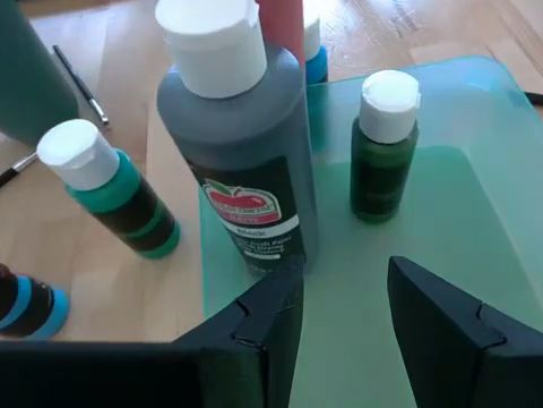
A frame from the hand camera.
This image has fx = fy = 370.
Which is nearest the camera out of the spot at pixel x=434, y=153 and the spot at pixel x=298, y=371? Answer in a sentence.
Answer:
Pretty sure it's the spot at pixel x=298, y=371.
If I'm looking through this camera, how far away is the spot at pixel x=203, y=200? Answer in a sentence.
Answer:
That's 0.268 meters.
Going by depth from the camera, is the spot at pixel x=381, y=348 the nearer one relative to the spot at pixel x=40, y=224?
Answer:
Yes
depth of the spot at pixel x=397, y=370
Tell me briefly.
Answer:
Around 0.191 meters.
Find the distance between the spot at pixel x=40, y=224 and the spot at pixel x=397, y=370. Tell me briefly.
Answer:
About 0.260 meters apart.
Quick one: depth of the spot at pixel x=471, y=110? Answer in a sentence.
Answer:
I'd say 0.248 meters.
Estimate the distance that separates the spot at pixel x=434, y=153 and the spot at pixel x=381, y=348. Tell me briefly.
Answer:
roughly 0.144 meters
